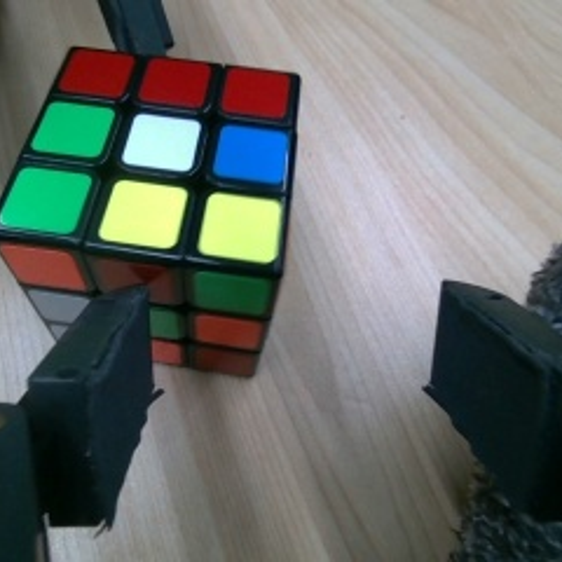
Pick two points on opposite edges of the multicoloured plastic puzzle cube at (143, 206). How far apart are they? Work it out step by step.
True size ≈ 4.8 cm
Endpoints: (9, 187), (287, 227)
Apparent size = √((287 − 9)² + (227 − 187)²) = 281 px
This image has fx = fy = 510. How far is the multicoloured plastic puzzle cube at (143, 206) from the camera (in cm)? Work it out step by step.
Depth = focal length × true size / apparent size = 510 × 4.8 / 281 = 8.7 cm
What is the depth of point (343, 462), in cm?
13.3
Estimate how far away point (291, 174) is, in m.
0.098
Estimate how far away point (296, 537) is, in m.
0.123
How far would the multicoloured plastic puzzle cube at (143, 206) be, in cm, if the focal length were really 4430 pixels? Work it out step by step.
Depth = focal length × true size / apparent size = 4430 × 4.8 / 281 = 75.7 cm
